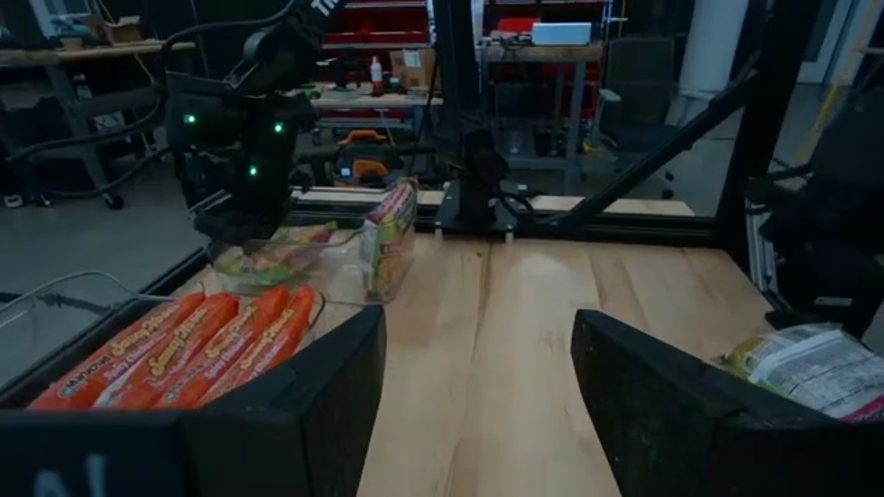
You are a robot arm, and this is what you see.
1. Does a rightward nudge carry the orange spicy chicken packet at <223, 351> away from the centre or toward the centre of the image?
toward the centre
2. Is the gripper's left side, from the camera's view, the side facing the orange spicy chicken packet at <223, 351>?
yes
